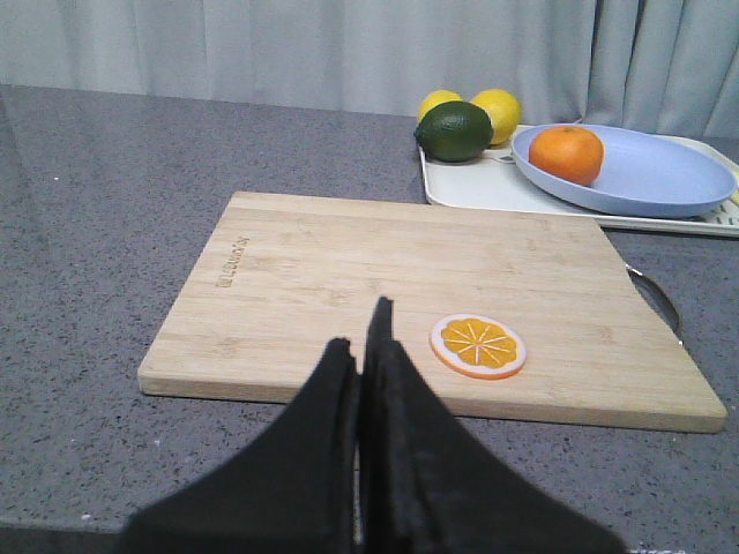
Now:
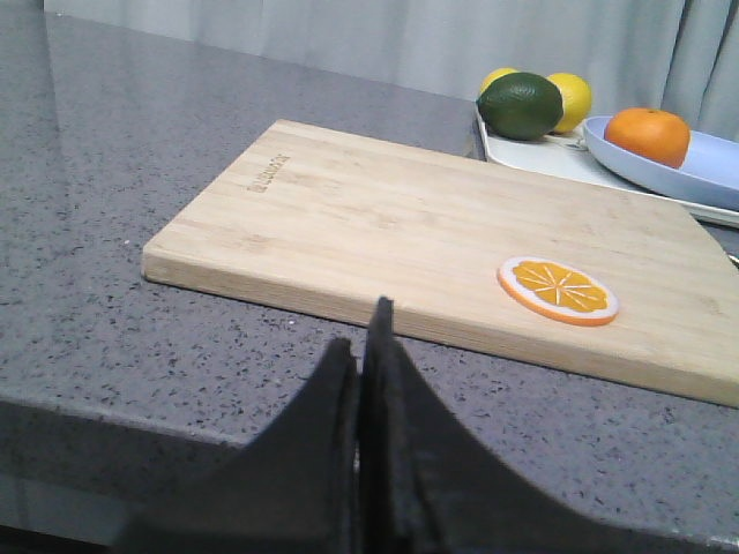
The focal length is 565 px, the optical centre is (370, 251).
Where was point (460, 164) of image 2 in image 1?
[400, 213]
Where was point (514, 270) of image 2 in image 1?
[442, 333]
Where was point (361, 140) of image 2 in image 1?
[311, 202]
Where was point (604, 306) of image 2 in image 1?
[514, 357]
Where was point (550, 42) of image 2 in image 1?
[478, 55]
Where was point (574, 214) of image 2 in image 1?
[499, 252]
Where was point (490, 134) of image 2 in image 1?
[430, 161]
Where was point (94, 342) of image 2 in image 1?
[113, 464]
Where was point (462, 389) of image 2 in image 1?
hidden
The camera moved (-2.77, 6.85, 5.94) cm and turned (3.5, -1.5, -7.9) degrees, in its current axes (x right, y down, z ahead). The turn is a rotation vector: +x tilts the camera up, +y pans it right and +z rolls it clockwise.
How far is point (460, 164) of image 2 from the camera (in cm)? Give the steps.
Same point in image 1: (400, 213)
Lens distortion: small
With the camera's turn undone = (400, 213) rotated by (-3.5, 1.5, 7.9) degrees = (417, 253)
Disparity in y = 253 - 164 = 89 px
Pixels from centre = 253 - 251 = 2 px
Depth = (focal length * move down - pixels from centre * move ahead) / disparity = (565 * 6.85 - 2 * 5.94) / 89 = (3870.25 - 11.88) / 89 = 3858.37 / 89 = 43.4 cm
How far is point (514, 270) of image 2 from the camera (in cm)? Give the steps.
Same point in image 1: (442, 333)
Lens distortion: small
With the camera's turn undone = (442, 333) rotated by (-3.5, 1.5, 7.9) degrees = (443, 379)
Disparity in y = 379 - 270 = 109 px
Pixels from centre = 379 - 251 = 128 px
Depth = (focal length * move down - pixels from centre * move ahead) / disparity = (565 * 6.85 - 128 * 5.94) / 109 = (3870.25 - 760.32) / 109 = 3109.93 / 109 = 28.5 cm
